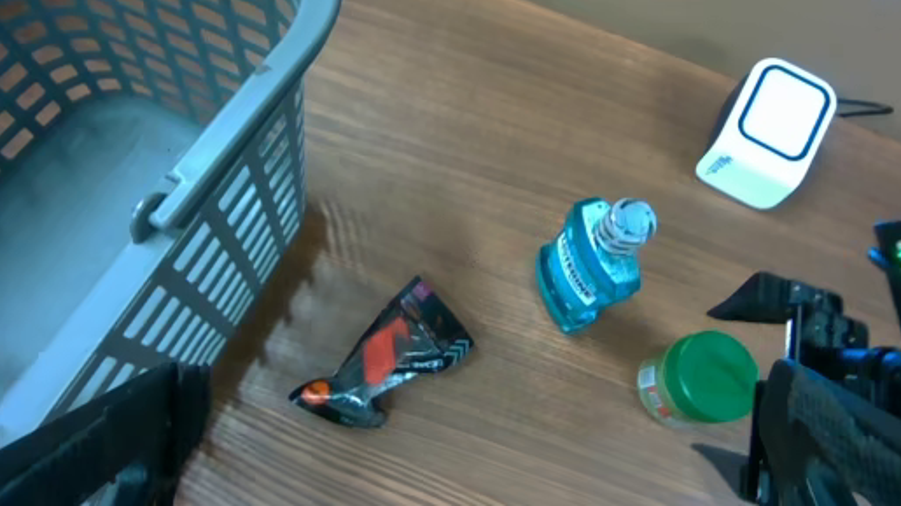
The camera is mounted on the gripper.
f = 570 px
Between saying the green-lidded jar is on the photo's right and saying it is on the photo's left, which is the mistake, the first or the second? Answer in JSON. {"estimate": "the second"}
If a laser dot intended for the blue bottle near column 590, row 279 fell on the black-red packet near column 415, row 342, would the dot be off to the right or left of where it should be? Answer in JSON. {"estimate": "left"}
If I'm facing the camera, should I look to my left or right of the black-red packet near column 415, row 342 to find the green-lidded jar? Answer in JSON. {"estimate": "left"}
Sorting by position in the frame with the highest in the image listed first, which of the green-lidded jar or the blue bottle near column 590, row 279 comes first? Answer in JSON. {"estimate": "the blue bottle"}
